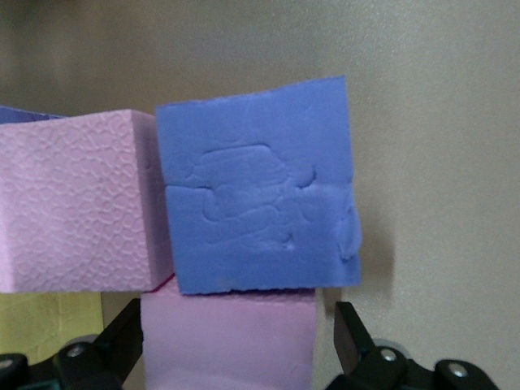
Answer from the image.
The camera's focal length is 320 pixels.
Say the move that gets the fingers lined up with the pink block at pixel (84, 225).
Left by 49 millimetres, up by 58 millimetres.
Lateral offset, tool tip to the yellow block at pixel (38, 322)?
Left by 87 millimetres.
